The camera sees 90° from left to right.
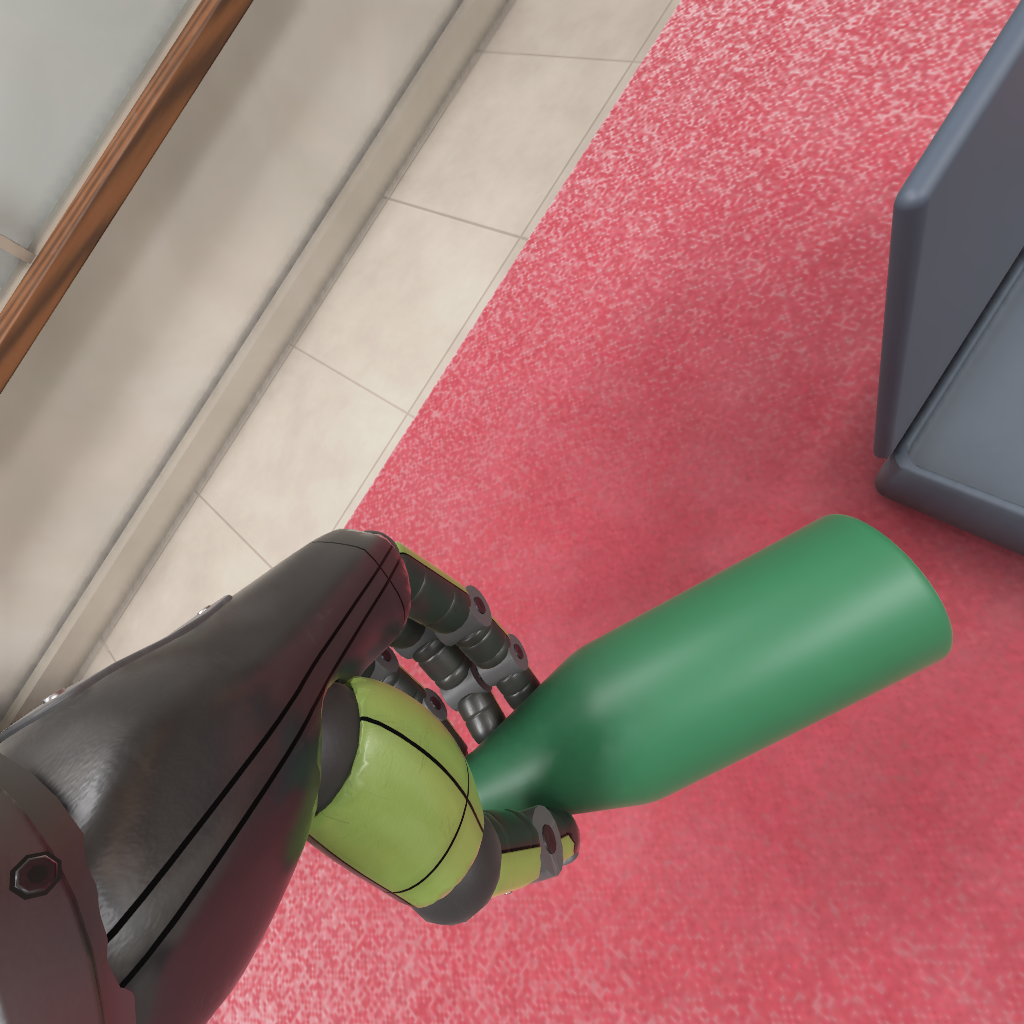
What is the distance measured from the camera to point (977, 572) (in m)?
0.27

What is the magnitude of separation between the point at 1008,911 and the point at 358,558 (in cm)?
33.2

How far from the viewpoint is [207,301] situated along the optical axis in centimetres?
156.9

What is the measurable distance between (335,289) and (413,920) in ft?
5.94

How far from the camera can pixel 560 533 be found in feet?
1.20

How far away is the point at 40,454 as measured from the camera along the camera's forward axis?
56.59 inches

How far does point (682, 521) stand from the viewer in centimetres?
33.3

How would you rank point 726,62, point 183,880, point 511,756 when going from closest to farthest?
point 183,880
point 511,756
point 726,62

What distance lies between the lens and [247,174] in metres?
1.49

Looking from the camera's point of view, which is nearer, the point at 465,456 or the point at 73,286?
the point at 465,456

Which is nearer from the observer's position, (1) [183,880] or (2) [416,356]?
(1) [183,880]

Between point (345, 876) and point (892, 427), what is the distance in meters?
0.43

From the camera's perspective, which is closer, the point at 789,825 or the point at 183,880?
the point at 183,880

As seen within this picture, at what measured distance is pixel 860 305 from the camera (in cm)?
32.4

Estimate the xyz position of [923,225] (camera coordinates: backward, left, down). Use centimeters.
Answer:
(-13.6, -11.0, -7.6)

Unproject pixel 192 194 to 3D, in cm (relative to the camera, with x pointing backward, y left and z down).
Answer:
(-141.5, 88.6, -88.1)

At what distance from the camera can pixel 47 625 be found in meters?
1.67

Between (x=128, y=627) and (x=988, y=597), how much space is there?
213.1 cm

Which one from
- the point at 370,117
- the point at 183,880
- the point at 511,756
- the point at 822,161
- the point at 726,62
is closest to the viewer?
the point at 183,880

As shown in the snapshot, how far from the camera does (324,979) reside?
1.148 feet

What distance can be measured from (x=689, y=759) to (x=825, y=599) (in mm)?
59

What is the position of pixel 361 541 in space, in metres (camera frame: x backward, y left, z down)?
(-0.129, 0.038, 0.007)

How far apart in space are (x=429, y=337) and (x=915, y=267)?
4.824ft
